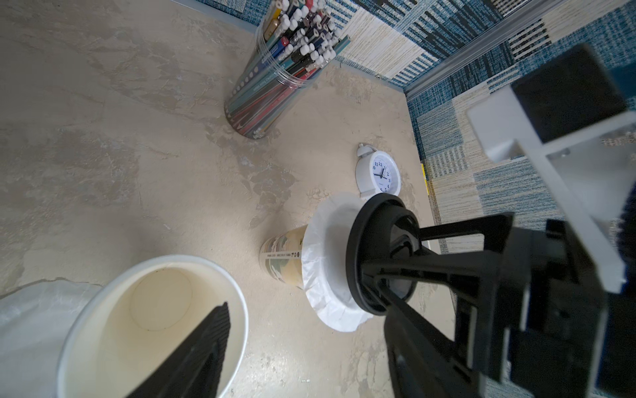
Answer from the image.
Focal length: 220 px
**Question:** Right or left — which way should the gripper go to back away from the beige cup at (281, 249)?
**Answer:** right

**Question:** to bring the beige cup to the white clock, closer to camera or farther from camera?
**Answer:** farther

**Question:** Is the white clock right or left of the gripper's fingertips from this viewpoint?
**Answer:** right

**Question:** To drag the beige cup across to the white clock, does it go up or down in the image?
**Answer:** up

